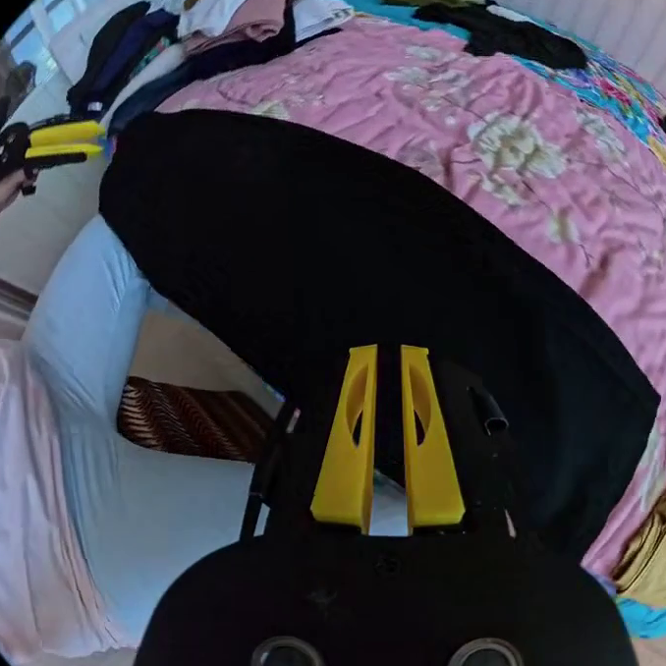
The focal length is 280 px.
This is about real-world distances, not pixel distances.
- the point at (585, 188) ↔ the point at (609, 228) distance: 123 millimetres
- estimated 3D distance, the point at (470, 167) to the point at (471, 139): 121 millimetres
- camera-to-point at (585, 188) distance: 415 millimetres
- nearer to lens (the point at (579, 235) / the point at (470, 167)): the point at (579, 235)
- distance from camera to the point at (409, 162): 513 millimetres
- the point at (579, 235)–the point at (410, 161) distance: 391 millimetres
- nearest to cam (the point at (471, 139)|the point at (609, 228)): the point at (609, 228)
